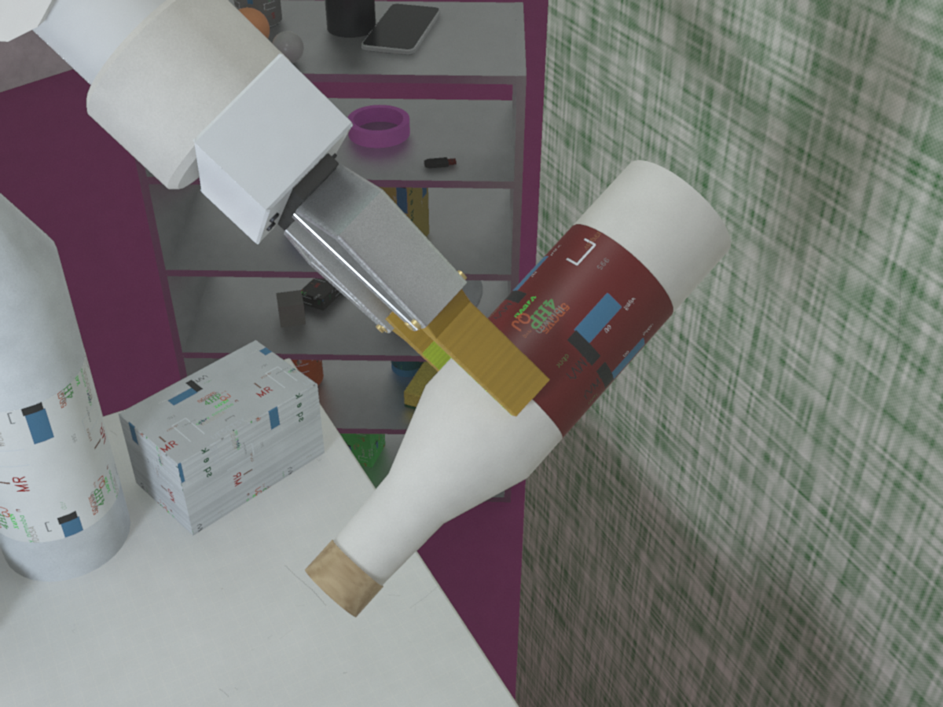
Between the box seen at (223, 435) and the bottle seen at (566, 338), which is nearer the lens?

bottle

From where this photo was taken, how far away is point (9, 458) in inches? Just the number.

27.2

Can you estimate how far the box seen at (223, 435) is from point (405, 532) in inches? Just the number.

13.5

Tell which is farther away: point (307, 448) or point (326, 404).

point (326, 404)

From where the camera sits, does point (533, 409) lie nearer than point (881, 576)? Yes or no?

yes

